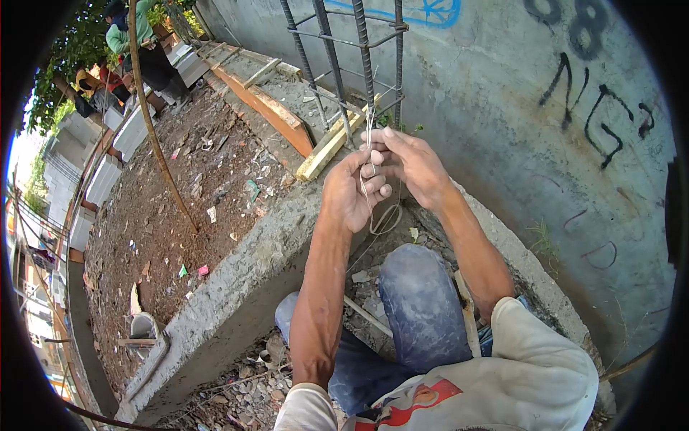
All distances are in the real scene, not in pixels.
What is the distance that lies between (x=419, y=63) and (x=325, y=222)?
3.709 ft

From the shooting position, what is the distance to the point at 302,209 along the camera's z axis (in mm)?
521

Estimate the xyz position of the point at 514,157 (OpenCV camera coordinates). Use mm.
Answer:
(874, -293, 872)

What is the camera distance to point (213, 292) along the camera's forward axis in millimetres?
473

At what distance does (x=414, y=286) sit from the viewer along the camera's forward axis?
346 millimetres

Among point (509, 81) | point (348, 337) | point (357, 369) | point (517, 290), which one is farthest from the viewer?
point (509, 81)

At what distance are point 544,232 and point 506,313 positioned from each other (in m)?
0.93

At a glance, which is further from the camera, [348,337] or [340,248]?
[348,337]

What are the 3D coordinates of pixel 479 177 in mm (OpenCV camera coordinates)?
(870, -241, 1234)

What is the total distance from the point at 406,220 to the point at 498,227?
424 mm

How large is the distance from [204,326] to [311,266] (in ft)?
1.38

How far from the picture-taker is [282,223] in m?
0.52

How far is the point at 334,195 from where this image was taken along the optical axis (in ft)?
0.99

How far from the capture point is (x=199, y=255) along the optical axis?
2.913 feet

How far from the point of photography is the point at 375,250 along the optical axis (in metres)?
0.87

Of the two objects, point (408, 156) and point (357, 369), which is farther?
point (357, 369)

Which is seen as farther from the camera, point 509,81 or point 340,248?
point 509,81

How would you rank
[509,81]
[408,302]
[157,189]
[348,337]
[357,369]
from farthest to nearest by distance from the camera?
[157,189], [509,81], [348,337], [357,369], [408,302]

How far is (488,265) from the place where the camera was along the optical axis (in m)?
0.30

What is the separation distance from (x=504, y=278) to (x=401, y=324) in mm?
209

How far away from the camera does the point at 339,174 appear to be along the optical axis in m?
0.31

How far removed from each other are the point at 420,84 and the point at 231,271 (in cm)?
129.6

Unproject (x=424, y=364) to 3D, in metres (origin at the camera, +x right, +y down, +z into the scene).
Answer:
(0.170, 0.324, 0.374)
